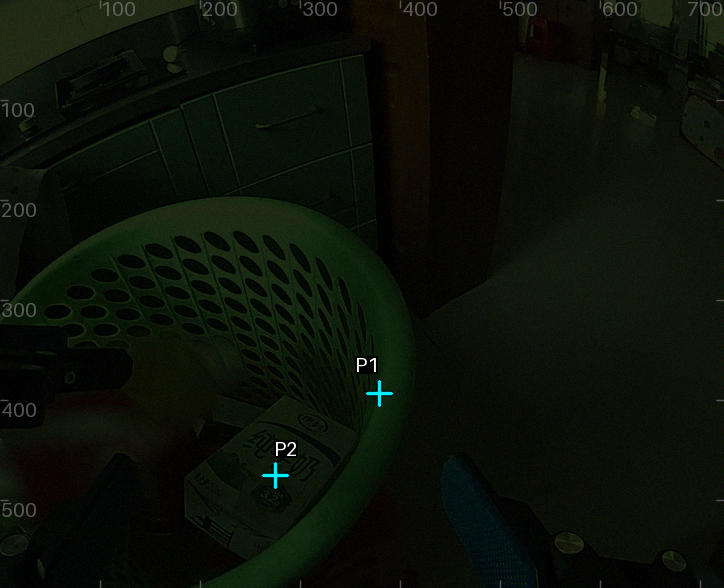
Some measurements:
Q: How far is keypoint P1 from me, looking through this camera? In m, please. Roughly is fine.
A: Around 0.17 meters
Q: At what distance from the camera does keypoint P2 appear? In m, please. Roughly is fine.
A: Around 0.22 meters
